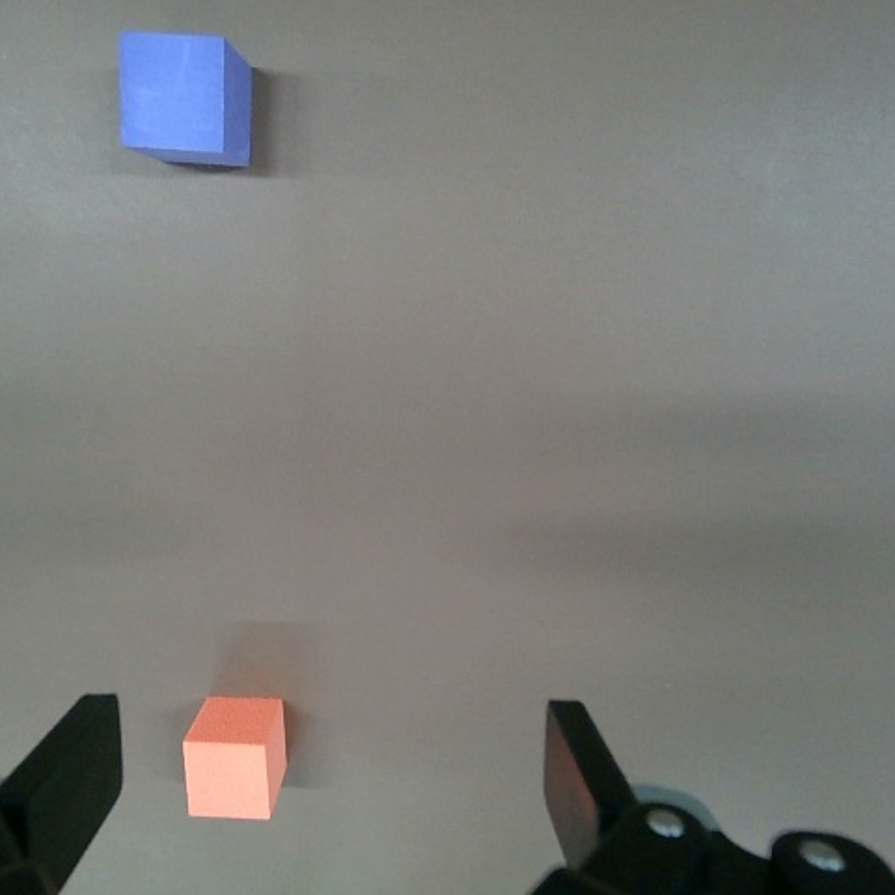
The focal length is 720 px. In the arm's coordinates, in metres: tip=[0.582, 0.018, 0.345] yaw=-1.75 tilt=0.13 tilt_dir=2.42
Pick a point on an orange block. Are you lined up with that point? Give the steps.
Orange block: pixel (235, 756)
Where the gripper would land: (399, 424)
Error right in the image ~ -0.117 m
Error up in the image ~ -0.231 m
Image right, in the arm's axes = (cos(yaw), sin(yaw)) = (cos(-1.75), sin(-1.75)) = (-0.178, -0.984)
Image up, in the arm's axes = (-sin(yaw), cos(yaw)) = (0.984, -0.178)
Move = error right * image right + error up * image up = -0.117 * (-0.178, -0.984) + (-0.231) * (0.984, -0.178) = (-0.206, 0.156) m
Target = tip + move = (0.582, 0.018) + (-0.206, 0.156) = (0.376, 0.174) m
Distance to move = sqrt((-0.206)**2 + 0.156**2) = 0.258 m
Lined up (within 0.02 m)? 0.258 >= 0.02, so no
